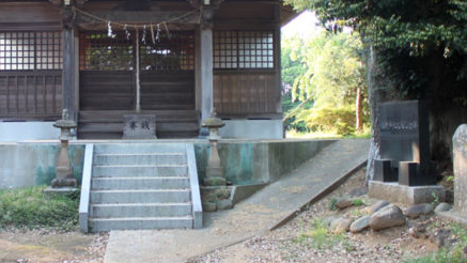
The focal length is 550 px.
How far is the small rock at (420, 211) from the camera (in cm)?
730.9
